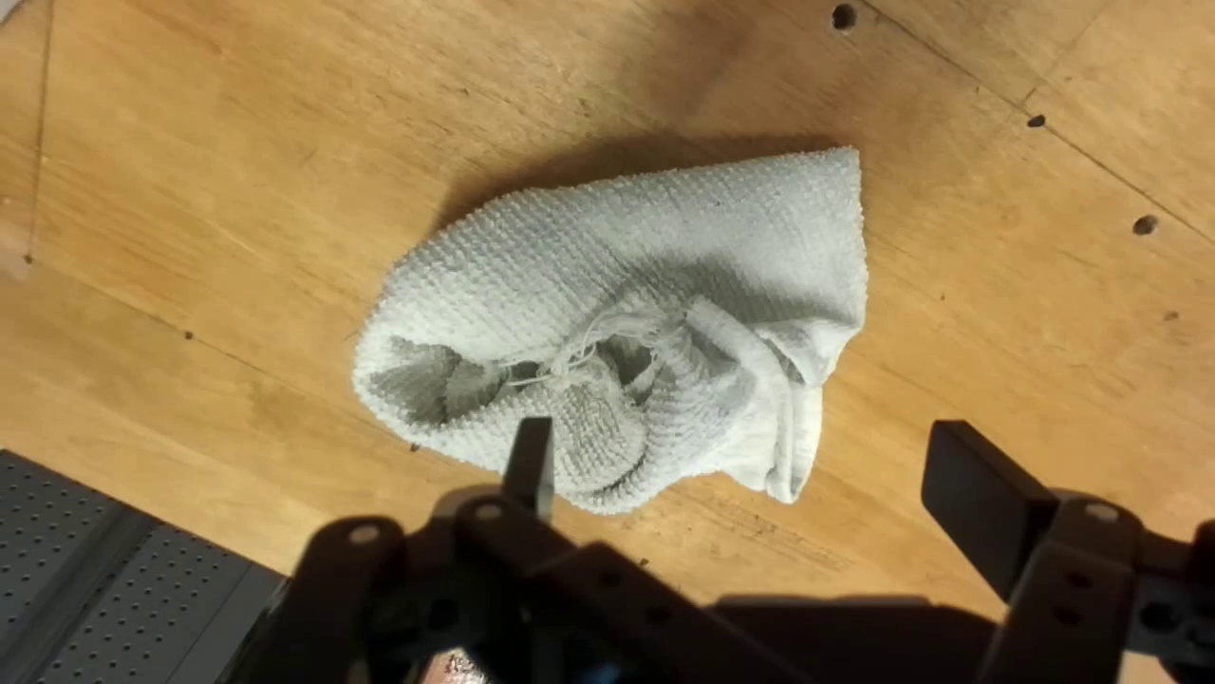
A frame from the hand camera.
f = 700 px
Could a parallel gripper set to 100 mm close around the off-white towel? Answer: No
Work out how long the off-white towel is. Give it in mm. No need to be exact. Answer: Around 212 mm
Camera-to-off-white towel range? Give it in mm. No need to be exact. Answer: Around 276 mm
